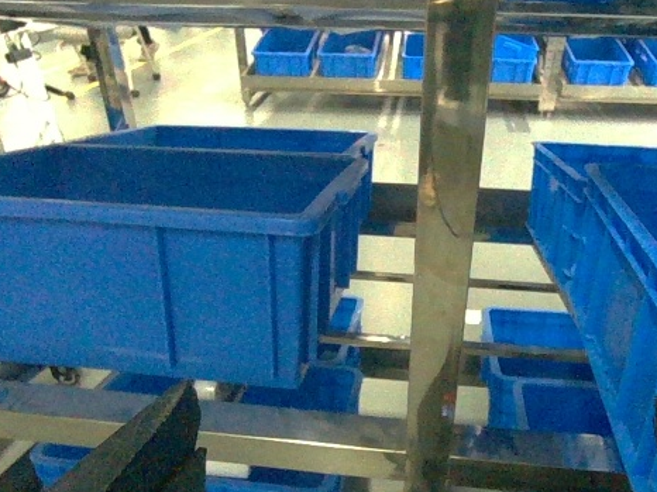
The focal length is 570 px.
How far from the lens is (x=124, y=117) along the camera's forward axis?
1.166 meters

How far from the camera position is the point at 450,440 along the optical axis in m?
0.456

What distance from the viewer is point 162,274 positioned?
0.518 m

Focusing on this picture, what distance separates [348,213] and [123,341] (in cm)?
30.4

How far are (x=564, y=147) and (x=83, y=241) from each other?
2.799 feet

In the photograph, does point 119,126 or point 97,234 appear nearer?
point 97,234

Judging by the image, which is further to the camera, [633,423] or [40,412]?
[40,412]

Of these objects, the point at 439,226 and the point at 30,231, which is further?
the point at 30,231

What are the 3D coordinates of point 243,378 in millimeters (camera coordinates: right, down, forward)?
(-79, 126, 547)

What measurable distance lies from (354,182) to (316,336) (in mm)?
189

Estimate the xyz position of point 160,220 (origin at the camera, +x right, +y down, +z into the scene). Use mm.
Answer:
(-139, -21, 494)

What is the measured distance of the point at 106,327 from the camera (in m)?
0.557

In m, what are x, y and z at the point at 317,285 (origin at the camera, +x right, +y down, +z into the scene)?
(-0.009, 0.037, 0.532)

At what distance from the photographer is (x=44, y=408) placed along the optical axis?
21.38 inches

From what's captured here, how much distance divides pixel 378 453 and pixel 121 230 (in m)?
0.292

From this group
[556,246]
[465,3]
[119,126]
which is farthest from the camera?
[119,126]

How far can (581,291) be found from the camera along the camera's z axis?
2.090 ft

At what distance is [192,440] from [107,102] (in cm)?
115.1

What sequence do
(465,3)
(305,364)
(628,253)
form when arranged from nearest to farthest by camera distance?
(465,3)
(628,253)
(305,364)

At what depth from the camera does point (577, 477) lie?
17.71 inches

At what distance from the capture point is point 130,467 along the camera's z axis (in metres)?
0.079

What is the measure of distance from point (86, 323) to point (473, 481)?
0.382 m

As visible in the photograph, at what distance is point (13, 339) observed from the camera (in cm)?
58.5
